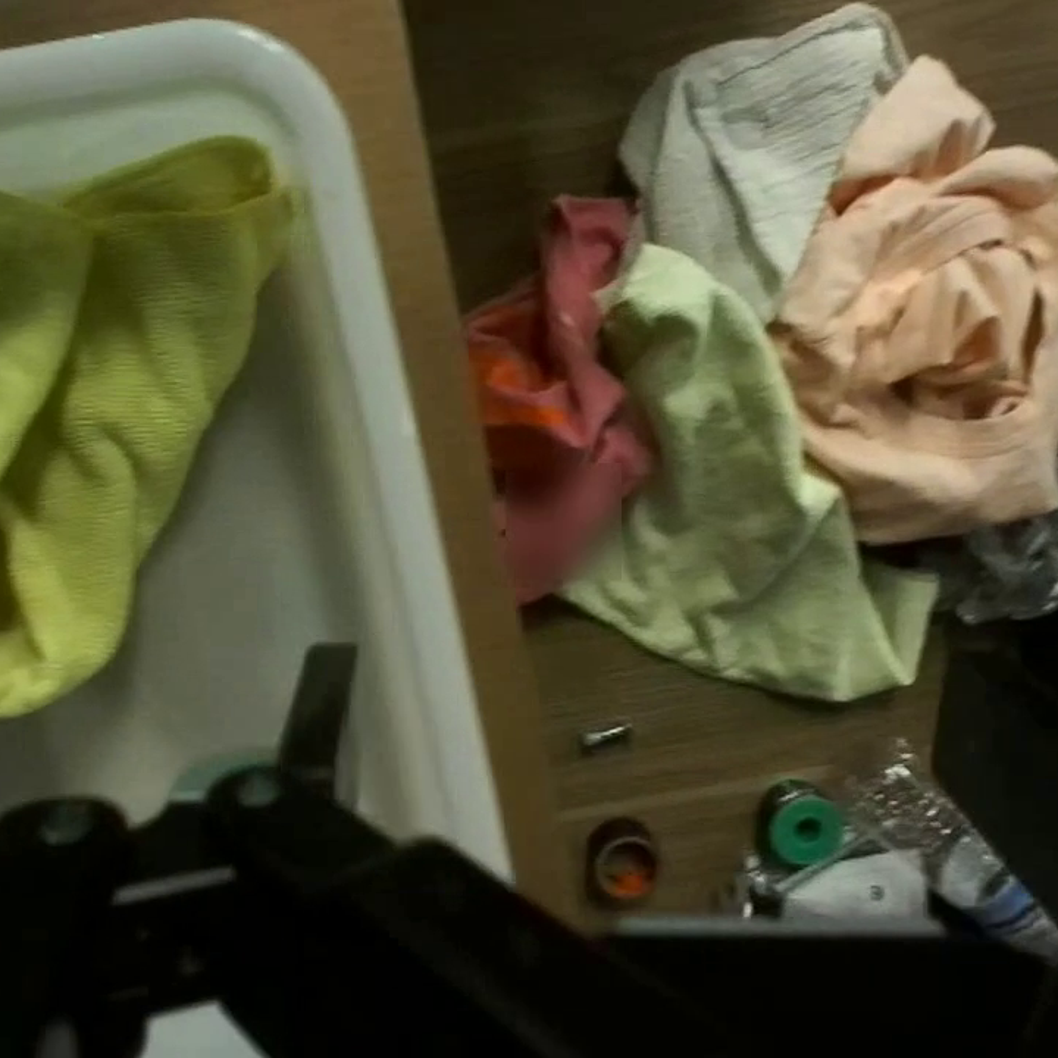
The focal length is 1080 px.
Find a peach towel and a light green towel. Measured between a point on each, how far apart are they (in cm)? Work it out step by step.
Peach towel: at (954, 294), depth ≈ 59.7 cm
Light green towel: at (725, 470), depth ≈ 62.1 cm
Difference in the image plane ≈ 15.4 cm
Depth difference = 62.1 − 59.7 = 2.4 cm
Total distance = √(difference in the image plane² + depth difference²) = √(15.4² + 2.4²) = 15.6 cm
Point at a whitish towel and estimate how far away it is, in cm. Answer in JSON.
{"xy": [754, 160], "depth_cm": 59.5}
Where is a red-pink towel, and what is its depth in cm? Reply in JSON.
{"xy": [585, 351], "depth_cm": 60.5}
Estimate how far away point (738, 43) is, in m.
0.600
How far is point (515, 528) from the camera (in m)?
0.637
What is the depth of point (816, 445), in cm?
61.6
